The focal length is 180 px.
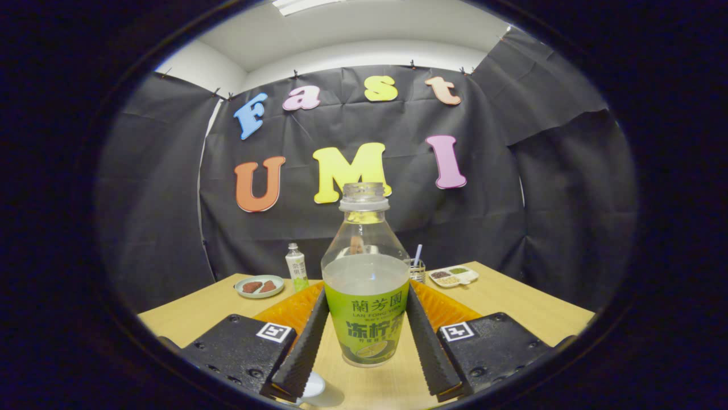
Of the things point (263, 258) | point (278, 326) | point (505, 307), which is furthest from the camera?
point (263, 258)

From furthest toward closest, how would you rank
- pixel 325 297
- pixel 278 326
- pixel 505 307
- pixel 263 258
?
1. pixel 263 258
2. pixel 505 307
3. pixel 325 297
4. pixel 278 326

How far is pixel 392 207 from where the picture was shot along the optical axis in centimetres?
73.3

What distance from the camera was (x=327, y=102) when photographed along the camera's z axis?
0.76 meters

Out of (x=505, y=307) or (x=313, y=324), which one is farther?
(x=505, y=307)

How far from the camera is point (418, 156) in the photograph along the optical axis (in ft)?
2.45

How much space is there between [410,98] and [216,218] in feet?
4.10

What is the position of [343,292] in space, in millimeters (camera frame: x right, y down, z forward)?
(-15, 57, 98)

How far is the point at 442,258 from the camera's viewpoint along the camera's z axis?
2.369ft

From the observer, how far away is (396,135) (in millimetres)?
761

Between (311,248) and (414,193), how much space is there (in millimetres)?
496

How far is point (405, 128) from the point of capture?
2.501ft

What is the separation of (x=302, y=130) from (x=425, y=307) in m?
0.89

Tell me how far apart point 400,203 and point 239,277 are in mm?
791

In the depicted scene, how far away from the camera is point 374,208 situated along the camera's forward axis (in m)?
0.11

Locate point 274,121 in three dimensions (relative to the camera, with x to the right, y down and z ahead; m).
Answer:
(-0.493, -0.518, 0.755)

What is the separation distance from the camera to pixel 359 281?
0.319 feet

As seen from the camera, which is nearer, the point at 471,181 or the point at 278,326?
the point at 278,326

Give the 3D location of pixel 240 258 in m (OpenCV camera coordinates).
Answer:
(-0.630, 0.283, 0.703)

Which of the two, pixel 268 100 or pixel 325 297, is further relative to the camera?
pixel 268 100

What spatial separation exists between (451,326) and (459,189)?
0.78 m

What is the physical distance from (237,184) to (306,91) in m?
0.67

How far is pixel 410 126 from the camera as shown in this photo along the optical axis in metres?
0.76
